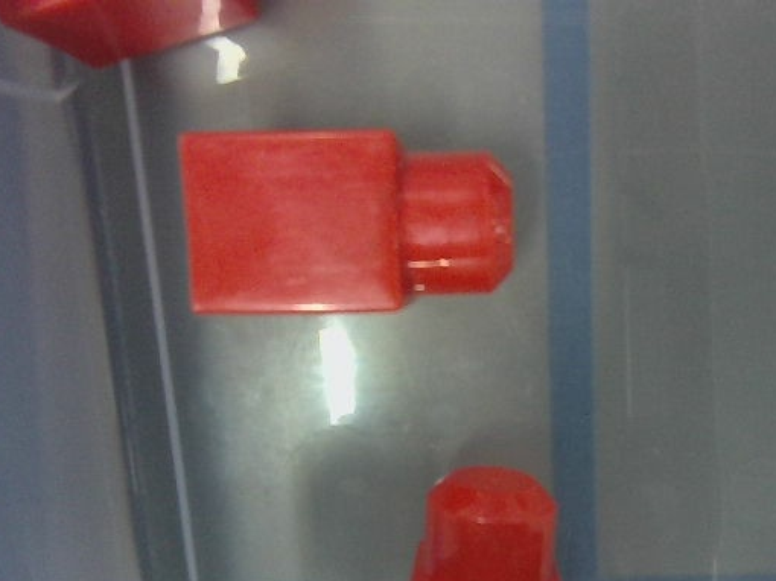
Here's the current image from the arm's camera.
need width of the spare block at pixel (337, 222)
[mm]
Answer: 30 mm.
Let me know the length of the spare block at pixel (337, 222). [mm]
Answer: 56 mm.
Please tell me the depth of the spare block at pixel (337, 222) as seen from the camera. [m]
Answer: 0.118 m.
